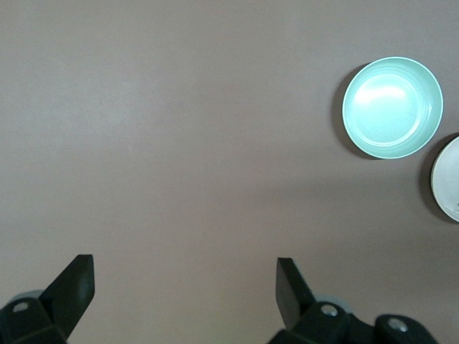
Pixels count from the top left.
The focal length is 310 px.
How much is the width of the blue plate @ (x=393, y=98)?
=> 0.194 meters
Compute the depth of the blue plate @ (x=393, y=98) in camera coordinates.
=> 0.620 meters
